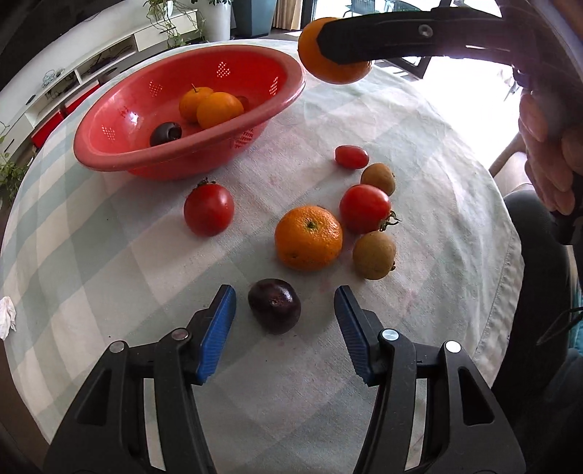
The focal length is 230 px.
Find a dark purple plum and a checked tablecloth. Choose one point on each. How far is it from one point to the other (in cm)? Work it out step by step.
Dark purple plum: at (274, 305), depth ~ 10.1 cm
Checked tablecloth: at (109, 255), depth ~ 12.7 cm
Offset in the image plane ~ 12.3 cm
Depth offset = 12.7 - 10.1 = 2.6 cm
Straight-line distance = sqrt(offset in the image plane**2 + depth offset**2) = sqrt(12.3**2 + 2.6**2) = 12.6 cm
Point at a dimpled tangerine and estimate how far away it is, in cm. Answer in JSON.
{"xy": [308, 238], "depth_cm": 11.2}
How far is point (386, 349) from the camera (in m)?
0.069
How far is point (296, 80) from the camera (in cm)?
13.1
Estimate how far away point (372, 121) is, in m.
0.204
